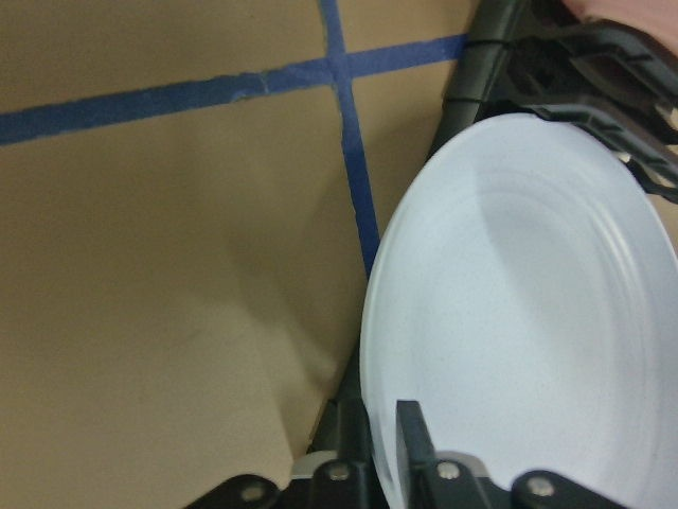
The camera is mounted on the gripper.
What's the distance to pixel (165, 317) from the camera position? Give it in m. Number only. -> 0.182
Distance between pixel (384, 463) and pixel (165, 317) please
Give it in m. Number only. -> 0.095
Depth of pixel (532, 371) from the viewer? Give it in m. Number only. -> 0.224
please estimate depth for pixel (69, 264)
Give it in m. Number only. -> 0.165
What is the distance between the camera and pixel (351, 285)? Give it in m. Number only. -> 0.211
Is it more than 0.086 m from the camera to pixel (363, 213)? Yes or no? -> yes
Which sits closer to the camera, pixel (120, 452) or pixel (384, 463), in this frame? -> pixel (384, 463)
